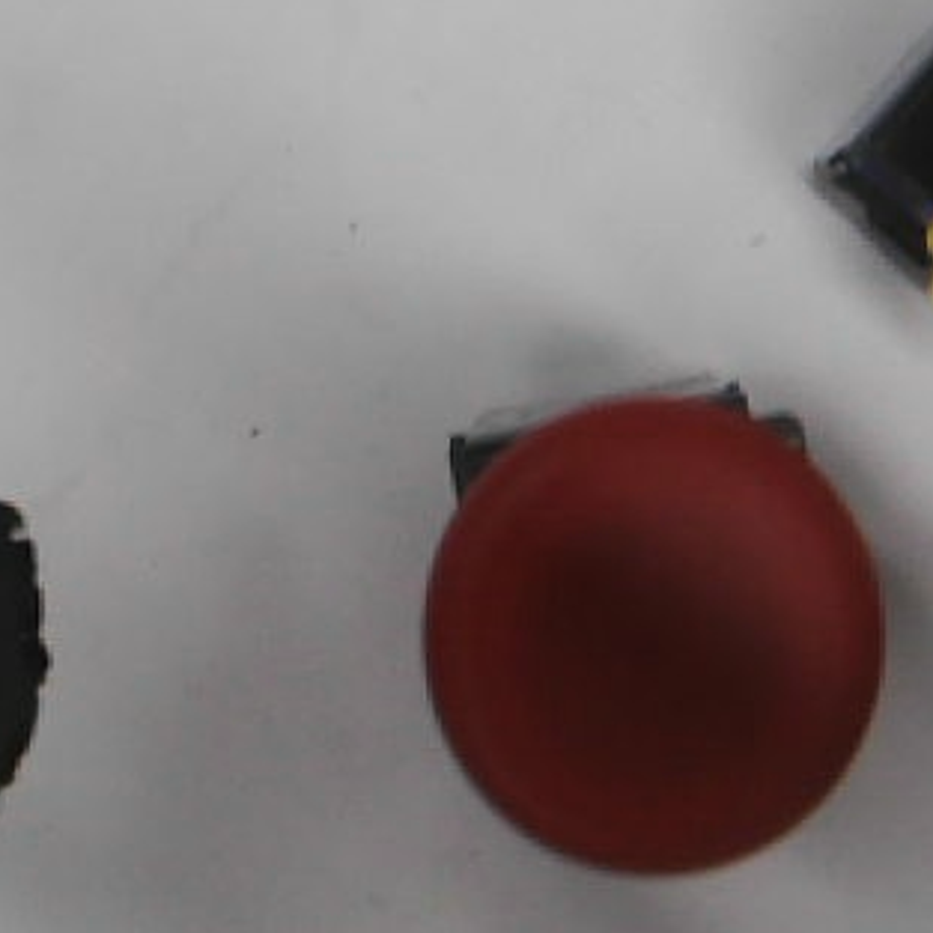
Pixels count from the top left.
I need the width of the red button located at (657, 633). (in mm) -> approx. 38 millimetres
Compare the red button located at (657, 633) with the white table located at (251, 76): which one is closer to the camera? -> the red button
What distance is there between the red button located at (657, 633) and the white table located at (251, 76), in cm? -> approx. 10.7 centimetres
